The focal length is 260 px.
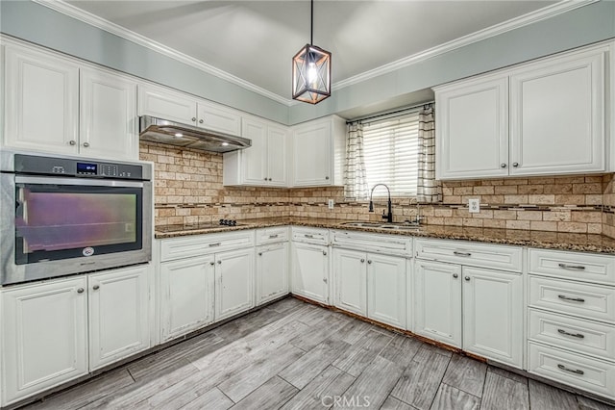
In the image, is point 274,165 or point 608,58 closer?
point 608,58

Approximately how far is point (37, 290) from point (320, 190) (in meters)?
2.93

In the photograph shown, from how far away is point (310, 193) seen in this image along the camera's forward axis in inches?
153

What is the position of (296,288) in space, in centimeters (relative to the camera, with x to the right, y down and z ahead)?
(-13, 100, 316)

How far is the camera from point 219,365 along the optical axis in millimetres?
1921

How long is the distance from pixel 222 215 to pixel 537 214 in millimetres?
3175

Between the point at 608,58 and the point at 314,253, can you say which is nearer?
the point at 608,58

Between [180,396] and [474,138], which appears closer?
[180,396]

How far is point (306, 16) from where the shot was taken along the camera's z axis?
2004 millimetres

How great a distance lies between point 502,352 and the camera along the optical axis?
1.85 meters

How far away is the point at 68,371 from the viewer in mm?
1671

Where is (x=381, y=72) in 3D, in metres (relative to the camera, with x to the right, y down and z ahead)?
(0.78, -1.39, 2.76)

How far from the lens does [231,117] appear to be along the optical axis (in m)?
2.93

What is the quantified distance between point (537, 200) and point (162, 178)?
346cm

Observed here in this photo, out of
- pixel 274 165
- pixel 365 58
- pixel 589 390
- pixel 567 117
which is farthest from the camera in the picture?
pixel 274 165

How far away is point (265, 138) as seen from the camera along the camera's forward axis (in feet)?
11.0

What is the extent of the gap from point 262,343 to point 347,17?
2.70m

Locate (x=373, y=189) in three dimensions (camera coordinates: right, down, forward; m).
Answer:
(0.79, -0.19, 3.14)

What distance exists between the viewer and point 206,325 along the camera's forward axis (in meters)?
2.39

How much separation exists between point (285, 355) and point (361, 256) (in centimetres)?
111

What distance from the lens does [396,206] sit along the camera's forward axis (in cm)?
303

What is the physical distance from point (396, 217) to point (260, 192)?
187 centimetres

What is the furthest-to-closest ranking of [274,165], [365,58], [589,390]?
1. [274,165]
2. [365,58]
3. [589,390]
